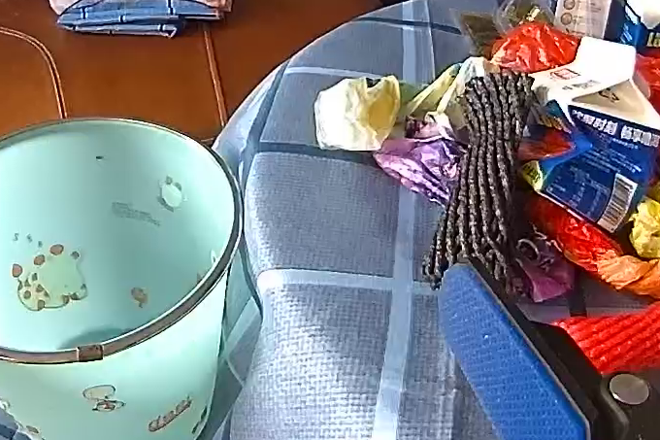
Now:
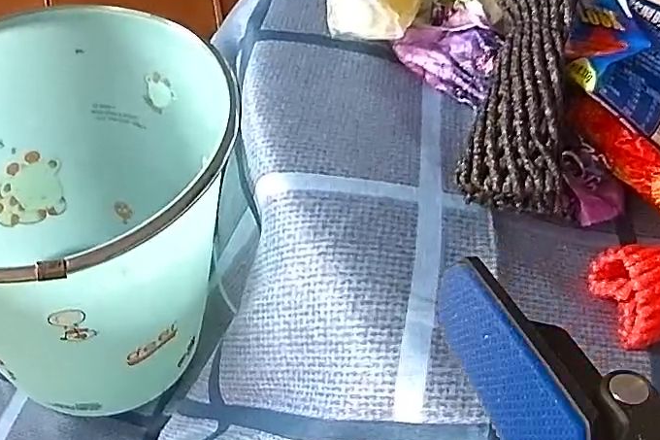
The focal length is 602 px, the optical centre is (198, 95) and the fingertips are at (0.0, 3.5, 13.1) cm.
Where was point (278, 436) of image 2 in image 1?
out of view
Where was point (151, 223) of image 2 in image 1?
[170, 314]
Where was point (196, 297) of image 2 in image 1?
[207, 374]
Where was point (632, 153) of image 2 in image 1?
[579, 238]
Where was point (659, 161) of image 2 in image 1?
[604, 243]
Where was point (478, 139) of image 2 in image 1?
[440, 237]
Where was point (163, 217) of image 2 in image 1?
[180, 308]
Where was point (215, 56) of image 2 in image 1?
[220, 165]
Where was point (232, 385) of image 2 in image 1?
out of view
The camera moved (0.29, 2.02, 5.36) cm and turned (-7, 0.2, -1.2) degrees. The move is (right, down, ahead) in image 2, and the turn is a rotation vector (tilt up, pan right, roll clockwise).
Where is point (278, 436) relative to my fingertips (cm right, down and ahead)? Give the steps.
In image 1: out of view, so can't triangulate
Depth ~ 20.4 cm
Right of the camera ~ 3.1 cm
Down from the camera ~ 13.2 cm
From the fingertips = (right, down, depth) - fingertips = (3.1, 13.2, 20.4) - (0.0, 3.5, 13.1) = (3.1, 9.7, 7.3) cm
Is that point where the fingertips would close? no
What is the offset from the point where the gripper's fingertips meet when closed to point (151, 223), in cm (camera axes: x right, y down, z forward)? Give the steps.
In image 1: (170, 314)
Lens distortion: small
Corrected for the turn = (170, 314) rotated by (7, -0.2, 1.2) degrees = (165, 233)
Disparity in x = 165 - 151 = 14 px
Pixels from centre = 165 - 198 = -33 px
Depth = (focal length * move right - pixels from centre * move ahead) / disparity = (602 * 0.29 - (-33) * 5.36) / 14 = (174.58 - (-176.88)) / 14 = 351.46 / 14 = 25.1 cm
Right of the camera = (x - centre x) * depth / focal length = (151 - 198) * 25.1 / 602 = -2.0 cm
Down from the camera = (y - centre y) * depth / focal length = (223 - 95) * 25.1 / 602 = 5.3 cm
From the fingertips = (right, down, depth) - fingertips = (-2.0, 5.3, 25.1) - (0.0, 3.5, 13.1) = (-2.0, 1.8, 12.0) cm
Is that point where the fingertips would close? no
